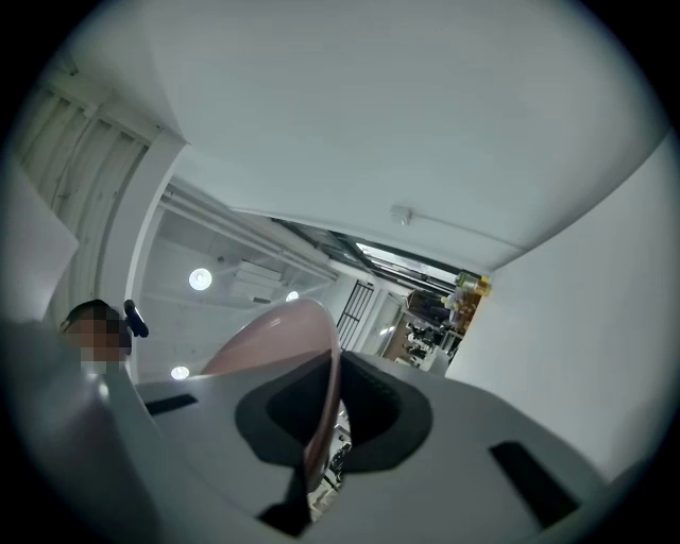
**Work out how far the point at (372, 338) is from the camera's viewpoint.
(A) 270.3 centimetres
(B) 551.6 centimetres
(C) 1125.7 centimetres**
B

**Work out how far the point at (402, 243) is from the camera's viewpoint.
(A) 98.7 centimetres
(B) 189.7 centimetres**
A

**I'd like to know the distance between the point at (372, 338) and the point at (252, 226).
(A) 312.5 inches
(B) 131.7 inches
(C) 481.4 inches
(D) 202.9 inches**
D

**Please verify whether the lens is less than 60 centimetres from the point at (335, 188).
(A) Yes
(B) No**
B

